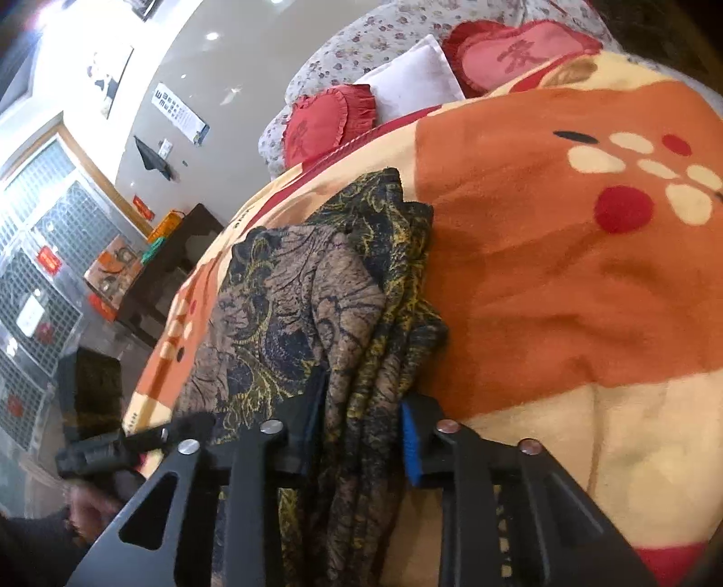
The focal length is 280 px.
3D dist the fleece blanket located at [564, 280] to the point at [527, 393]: 2 inches.
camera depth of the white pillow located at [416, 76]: 20 inches.
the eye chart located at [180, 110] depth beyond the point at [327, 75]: 16 inches.
